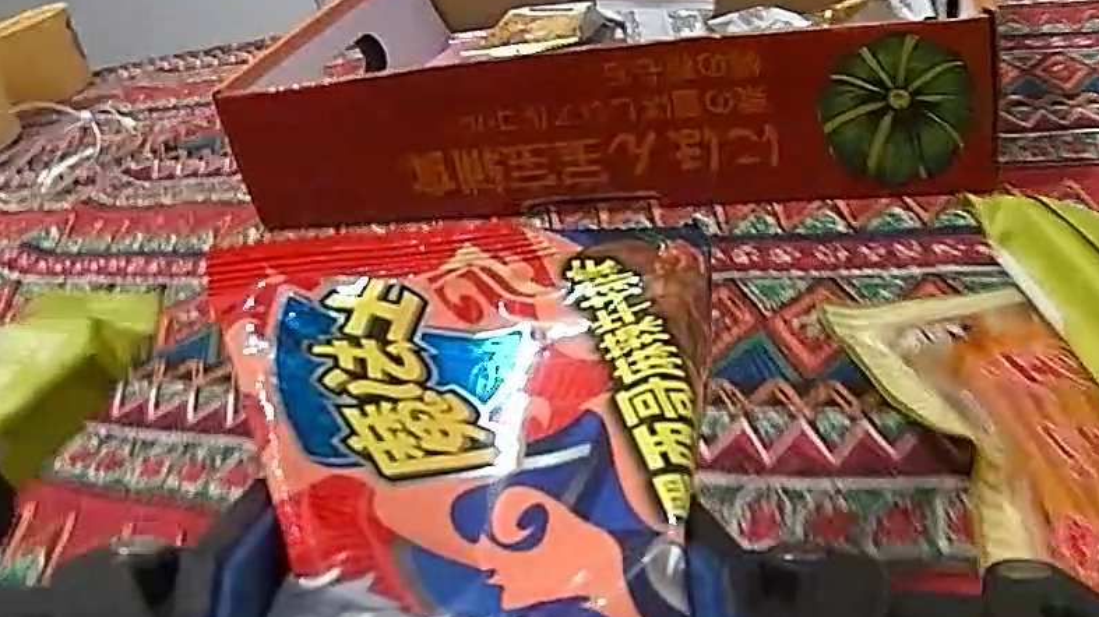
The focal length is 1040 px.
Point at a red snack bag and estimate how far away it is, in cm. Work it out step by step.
Position in the image: (478, 399)
Endpoints: (274, 500), (690, 500)
Apparent size = 690 − 274 = 416 px
Actual size ≈ 4.7 cm
Distance from the camera = focal length × actual size / apparent size = 1040 × 4.7 / 416 = 11.8 cm
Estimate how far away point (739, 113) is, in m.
0.38
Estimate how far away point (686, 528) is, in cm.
10.9
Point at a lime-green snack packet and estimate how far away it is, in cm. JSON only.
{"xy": [4, 406], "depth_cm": 21.0}
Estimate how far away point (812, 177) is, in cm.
38.0
